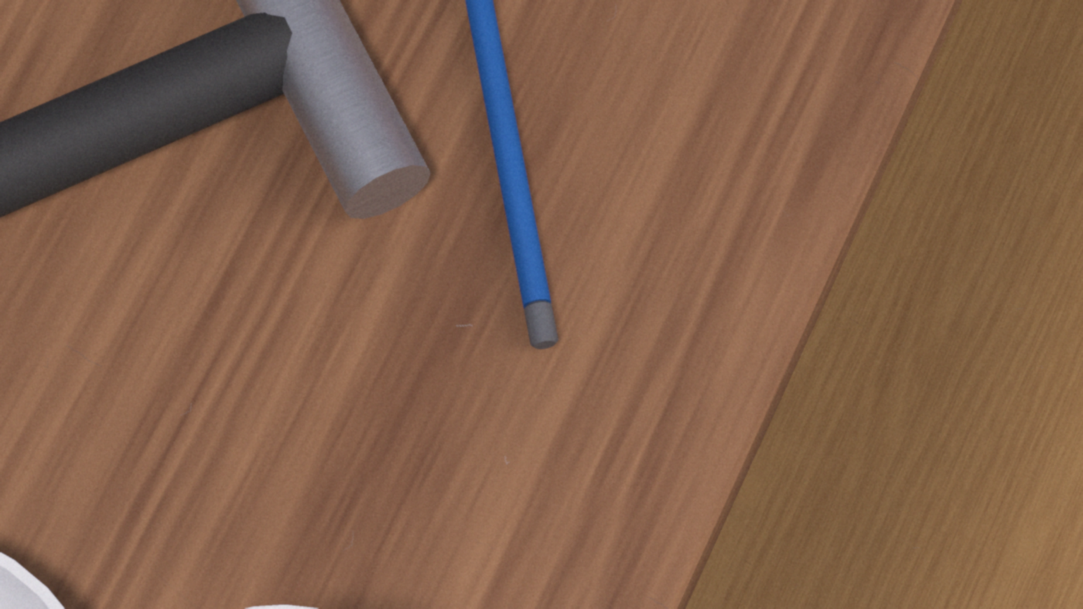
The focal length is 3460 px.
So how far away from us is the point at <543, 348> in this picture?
98.1 centimeters
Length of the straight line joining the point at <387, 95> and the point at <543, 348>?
8.5 centimeters
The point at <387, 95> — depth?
99.1 centimeters
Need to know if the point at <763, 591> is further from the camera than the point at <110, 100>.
Yep
